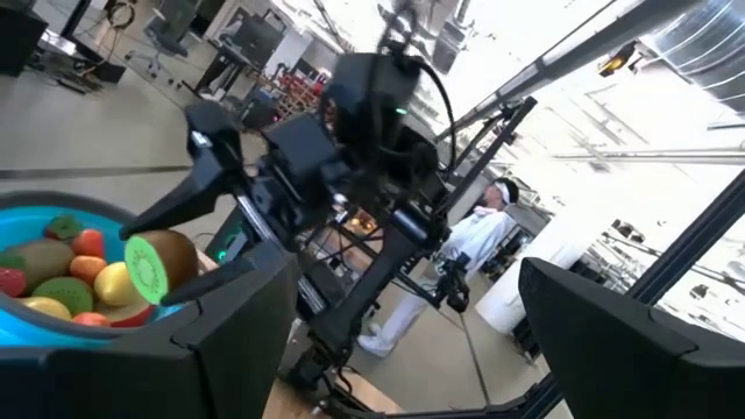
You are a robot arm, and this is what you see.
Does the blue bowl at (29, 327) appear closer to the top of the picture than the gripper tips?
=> no
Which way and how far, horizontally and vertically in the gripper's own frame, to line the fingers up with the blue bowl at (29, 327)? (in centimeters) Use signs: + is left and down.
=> 26.9, 12.1
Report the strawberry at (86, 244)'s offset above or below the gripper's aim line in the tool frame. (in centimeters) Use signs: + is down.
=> 11.2
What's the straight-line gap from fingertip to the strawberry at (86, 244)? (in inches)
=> 16.8
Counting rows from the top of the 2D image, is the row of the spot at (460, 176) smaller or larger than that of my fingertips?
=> smaller
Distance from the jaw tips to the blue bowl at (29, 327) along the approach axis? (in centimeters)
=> 13.6
